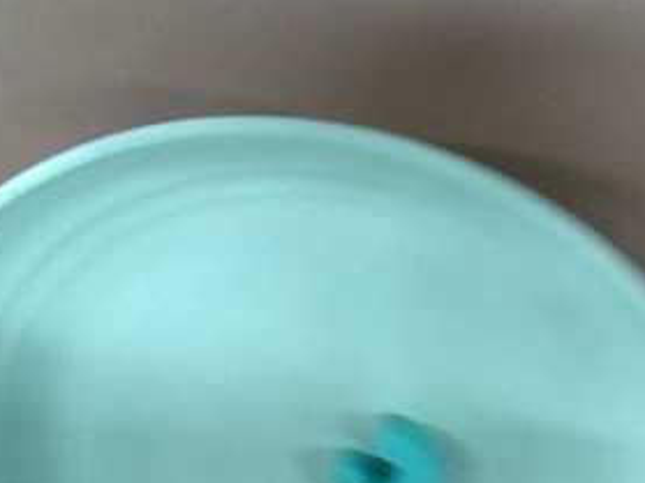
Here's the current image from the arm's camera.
What's the depth of the spot at [606, 255] in this frame, in millimeters?
Answer: about 158 mm
Which one is more in the foreground, the spot at [269, 463] or the spot at [204, 160]?
Answer: the spot at [204, 160]
For the log: distance between the spot at [606, 255] and the spot at [368, 412], in millimeters?
Answer: about 67 mm
how far the spot at [204, 160] from the spot at [174, 421]
Report lengths in millimeters.
Answer: about 66 mm
